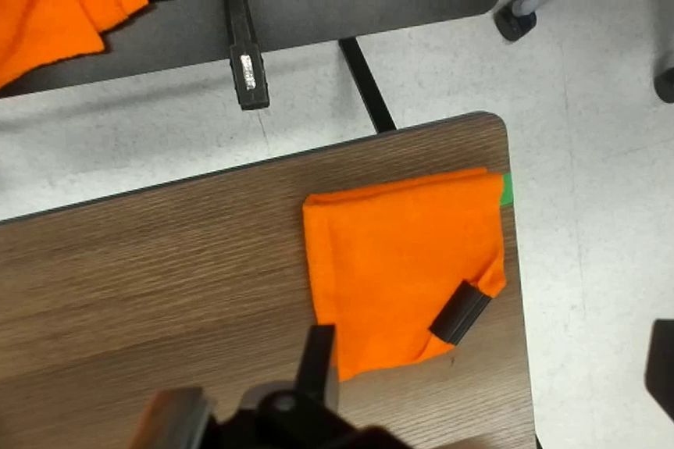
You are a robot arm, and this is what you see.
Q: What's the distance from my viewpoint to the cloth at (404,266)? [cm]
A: about 44.5 cm
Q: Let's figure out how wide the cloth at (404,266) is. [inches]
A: about 6.1 in
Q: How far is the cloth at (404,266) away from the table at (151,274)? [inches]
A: about 7.3 in
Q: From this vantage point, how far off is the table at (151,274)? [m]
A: about 0.408 m
